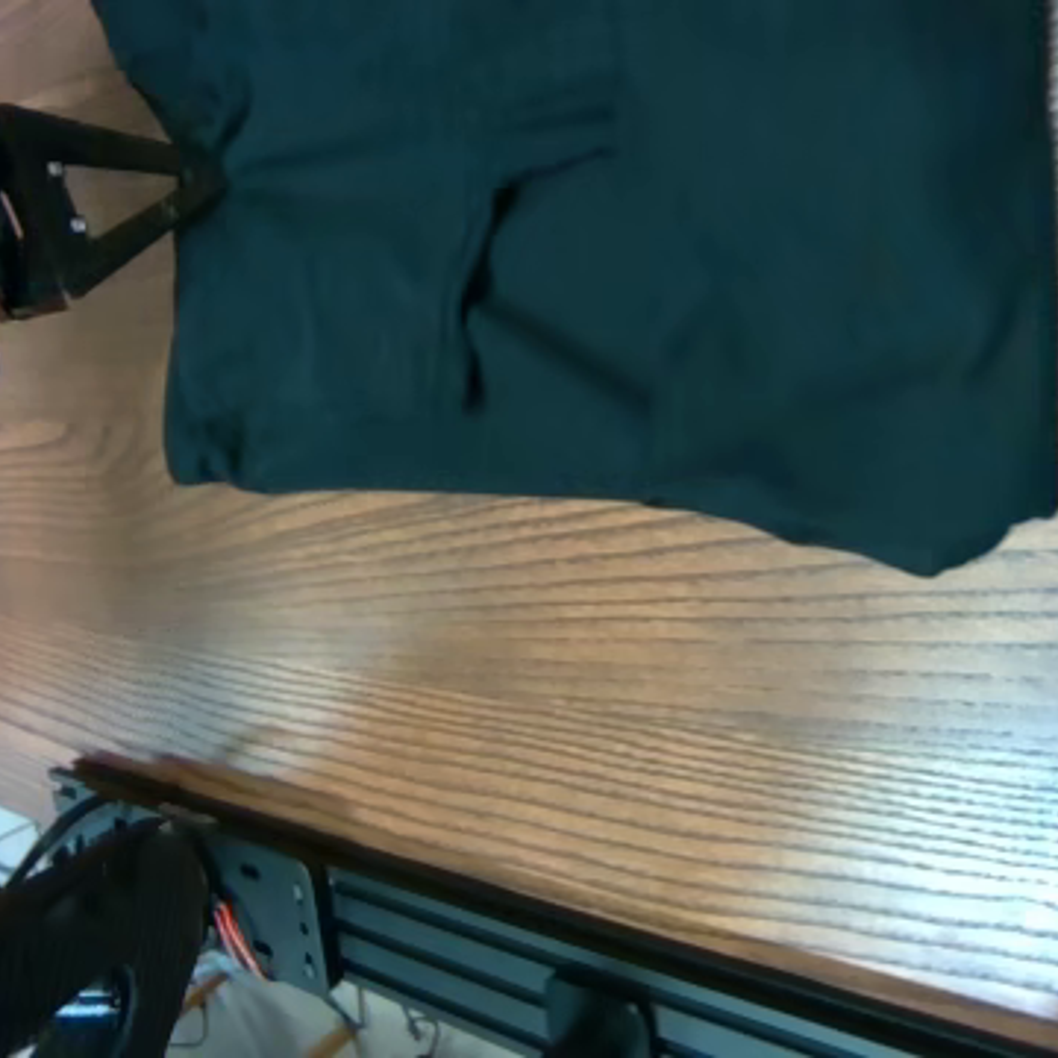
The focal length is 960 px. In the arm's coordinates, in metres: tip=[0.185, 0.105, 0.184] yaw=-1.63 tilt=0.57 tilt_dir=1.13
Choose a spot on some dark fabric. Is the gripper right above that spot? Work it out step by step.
Dark fabric: at (621, 251)
Where the gripper would land: (1010, 521)
Offset right in the image: about -0.123 m
Offset up in the image: about 0.073 m
Image right, in the arm's axes = (cos(yaw), sin(yaw)) = (cos(-1.63), sin(-1.63)) = (-0.059, -0.998)
Image up, in the arm's axes = (-sin(yaw), cos(yaw)) = (0.998, -0.059)
Move = offset right * image right + offset up * image up = -0.123 * (-0.059, -0.998) + 0.073 * (0.998, -0.059) = (0.080, 0.118) m
New position = tip + move = (0.185, 0.105) + (0.080, 0.118) = (0.265, 0.223) m
Distance to move = sqrt(0.080^2 + 0.118^2) = 0.143 m
Lined up (within 0.02 m)? 0.143 >= 0.02, so no
